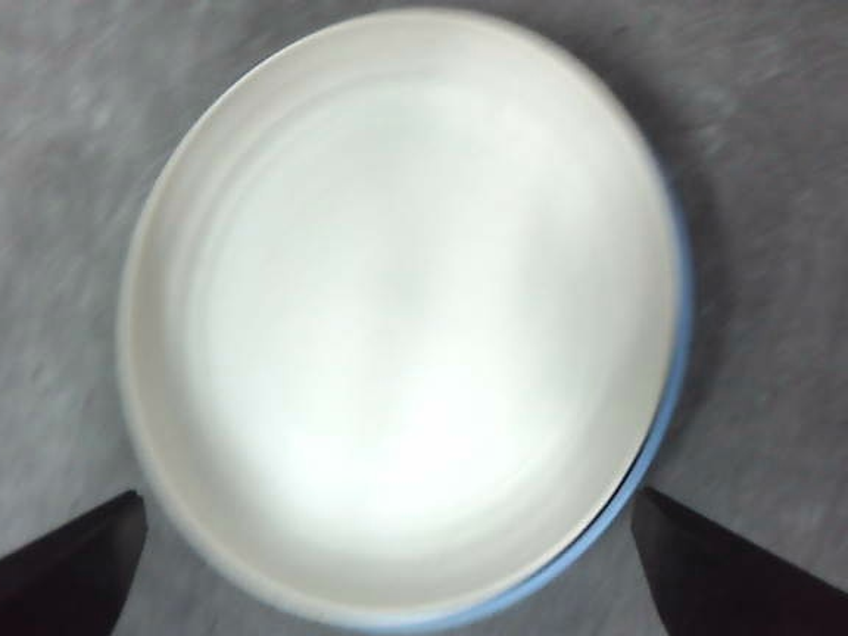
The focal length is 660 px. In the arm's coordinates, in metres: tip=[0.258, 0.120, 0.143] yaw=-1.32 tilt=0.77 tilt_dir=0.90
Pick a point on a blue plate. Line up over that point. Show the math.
Blue plate: at (642, 471)
Going straight down, the gripper lands at: (551, 507)
Gap right in the picture ≈ 0.027 m
Gap up in the picture ≈ 0.011 m
Picture right, in the arm's axes = (cos(yaw), sin(yaw)) = (cos(-1.32), sin(-1.32)) = (0.248, -0.969)
Picture up, in the arm's axes = (-sin(yaw), cos(yaw)) = (0.969, 0.248)
Move = gap right · picture right + gap up · picture up = 0.027 · (0.248, -0.969) + 0.011 · (0.969, 0.248) = (0.017, -0.023) m
Target = tip + move = (0.258, 0.120) + (0.017, -0.023) = (0.275, 0.097) m
Distance to move = √(0.017² + (-0.023)²) = 0.029 m
Already lined up (within 0.02 m)? 0.029 ≥ 0.02, so no
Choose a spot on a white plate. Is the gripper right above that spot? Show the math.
White plate: at (399, 309)
Going straight down, the gripper lands at: (551, 507)
Gap right in the picture ≈ -0.057 m
Gap up in the picture ≈ 0.073 m
Picture right, in the arm's axes = (cos(yaw), sin(yaw)) = (cos(-1.32), sin(-1.32)) = (0.248, -0.969)
Picture up, in the arm's axes = (-sin(yaw), cos(yaw)) = (0.969, 0.248)
Move = gap right · picture right + gap up · picture up = -0.057 · (0.248, -0.969) + 0.073 · (0.969, 0.248) = (0.057, 0.073) m
Target = tip + move = (0.258, 0.120) + (0.057, 0.073) = (0.315, 0.193) m
Distance to move = √(0.057² + 0.073²) = 0.093 m
Lined up (within 0.02 m)? 0.093 ≥ 0.02, so no
